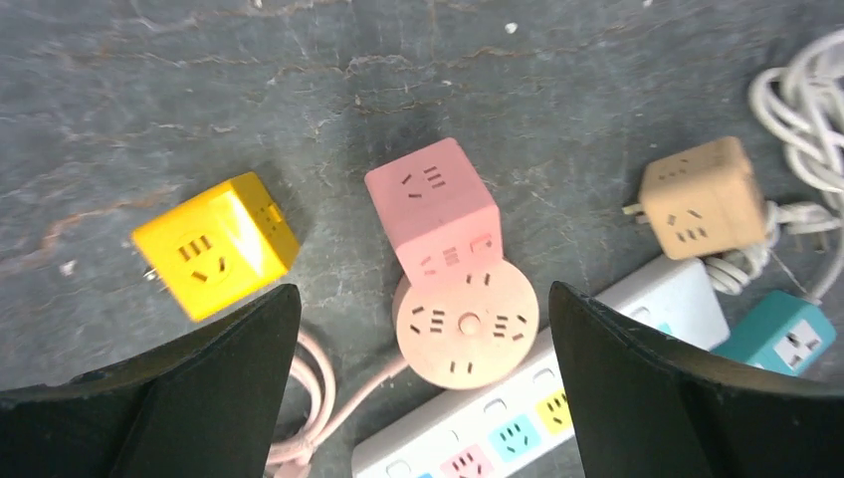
Prompt: Would a right-to-left scan of this photo reach the yellow cube socket at <218, 246> before the beige cube adapter at <702, 201>?
Response: No.

Prompt: A box must be placed so both the yellow cube socket at <218, 246> and the beige cube adapter at <702, 201> are to its left in the image. Which one should it sit just beside, the yellow cube socket at <218, 246> or the beige cube adapter at <702, 201>?
Response: The beige cube adapter.

